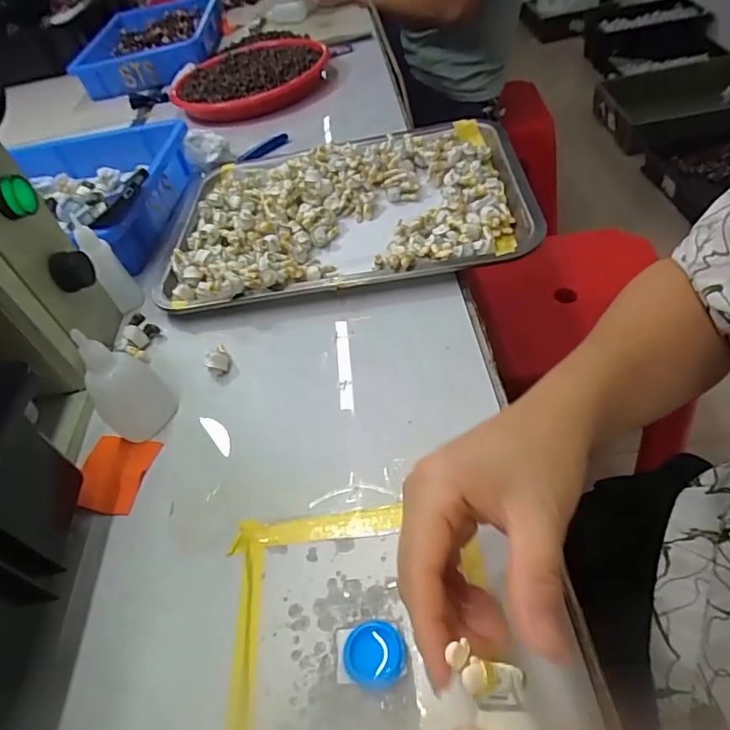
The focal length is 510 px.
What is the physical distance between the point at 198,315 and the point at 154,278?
0.11m

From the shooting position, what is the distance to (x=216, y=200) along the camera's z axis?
0.52m

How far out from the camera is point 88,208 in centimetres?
62.1

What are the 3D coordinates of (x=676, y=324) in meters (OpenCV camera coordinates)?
(0.184, -0.024, 0.302)

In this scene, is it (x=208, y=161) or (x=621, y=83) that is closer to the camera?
(x=208, y=161)

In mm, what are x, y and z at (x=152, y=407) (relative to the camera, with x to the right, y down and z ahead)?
(-153, 31, 369)

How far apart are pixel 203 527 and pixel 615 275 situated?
2.266 feet

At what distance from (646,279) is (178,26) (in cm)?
115.1

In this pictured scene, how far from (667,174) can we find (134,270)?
1.93 metres

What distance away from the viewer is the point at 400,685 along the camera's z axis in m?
0.24

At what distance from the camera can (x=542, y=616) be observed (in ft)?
0.56

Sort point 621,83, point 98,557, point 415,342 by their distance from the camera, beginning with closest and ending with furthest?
1. point 98,557
2. point 415,342
3. point 621,83

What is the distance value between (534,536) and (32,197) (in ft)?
1.28

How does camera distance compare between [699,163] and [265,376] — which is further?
[699,163]

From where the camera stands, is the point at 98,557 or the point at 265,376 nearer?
the point at 98,557

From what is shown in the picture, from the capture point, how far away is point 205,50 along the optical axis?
100.7 cm

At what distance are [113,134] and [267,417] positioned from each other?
0.51 metres

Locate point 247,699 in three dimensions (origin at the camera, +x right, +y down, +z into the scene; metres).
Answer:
(-0.057, 0.162, 0.248)

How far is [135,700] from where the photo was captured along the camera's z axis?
258mm

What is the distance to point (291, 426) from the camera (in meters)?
0.36

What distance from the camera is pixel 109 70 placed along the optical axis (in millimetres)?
926

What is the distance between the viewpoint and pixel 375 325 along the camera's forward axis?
0.41 m

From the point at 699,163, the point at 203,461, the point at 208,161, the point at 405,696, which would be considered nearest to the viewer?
the point at 405,696
